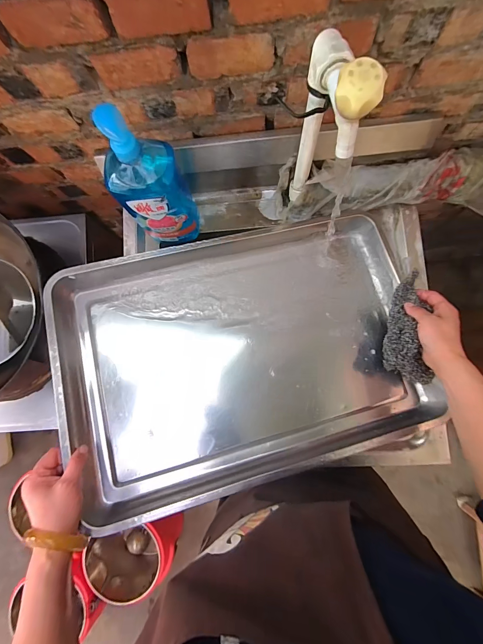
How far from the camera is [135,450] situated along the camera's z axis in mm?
474

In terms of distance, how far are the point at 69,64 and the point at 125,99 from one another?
0.244 ft

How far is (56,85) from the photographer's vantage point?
1.361ft

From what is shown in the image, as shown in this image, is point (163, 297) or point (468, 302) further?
point (468, 302)

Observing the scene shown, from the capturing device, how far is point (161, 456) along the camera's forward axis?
482 millimetres

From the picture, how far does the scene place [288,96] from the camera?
17.89 inches

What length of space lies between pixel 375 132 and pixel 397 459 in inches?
23.17

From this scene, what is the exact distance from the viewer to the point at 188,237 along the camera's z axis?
604 mm

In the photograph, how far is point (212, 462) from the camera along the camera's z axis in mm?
486

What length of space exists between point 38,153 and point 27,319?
35.9 centimetres

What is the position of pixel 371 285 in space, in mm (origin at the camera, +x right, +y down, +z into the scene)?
(248, -70, 574)

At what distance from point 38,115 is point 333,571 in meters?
0.674

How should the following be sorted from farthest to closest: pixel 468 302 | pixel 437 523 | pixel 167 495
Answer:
pixel 468 302 > pixel 437 523 > pixel 167 495

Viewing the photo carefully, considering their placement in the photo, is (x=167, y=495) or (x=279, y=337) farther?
(x=279, y=337)

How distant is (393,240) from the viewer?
60.0 centimetres

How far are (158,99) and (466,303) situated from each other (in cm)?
142.8

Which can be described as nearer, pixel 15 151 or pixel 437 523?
pixel 15 151

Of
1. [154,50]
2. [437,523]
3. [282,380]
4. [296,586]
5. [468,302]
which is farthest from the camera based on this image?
[468,302]

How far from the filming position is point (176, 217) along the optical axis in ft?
1.725

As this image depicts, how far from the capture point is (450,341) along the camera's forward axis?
416 mm

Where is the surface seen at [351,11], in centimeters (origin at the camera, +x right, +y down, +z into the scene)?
(12.6, -35.9, 34.5)

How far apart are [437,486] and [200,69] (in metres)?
1.594

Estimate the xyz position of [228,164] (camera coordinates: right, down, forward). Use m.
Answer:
(-0.025, -0.305, 0.578)
